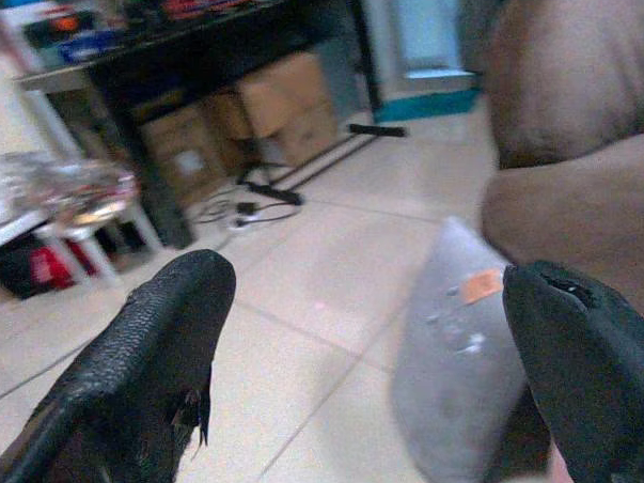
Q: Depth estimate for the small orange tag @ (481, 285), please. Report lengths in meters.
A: Looks like 0.563 m.
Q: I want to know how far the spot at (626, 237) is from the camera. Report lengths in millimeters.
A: Its depth is about 508 mm.
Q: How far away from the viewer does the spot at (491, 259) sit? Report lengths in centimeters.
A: Depth: 59.5 cm.
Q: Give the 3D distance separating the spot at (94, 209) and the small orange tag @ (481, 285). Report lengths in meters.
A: I get 1.262 m.
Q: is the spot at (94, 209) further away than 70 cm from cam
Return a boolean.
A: true
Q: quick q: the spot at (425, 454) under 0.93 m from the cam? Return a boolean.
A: true
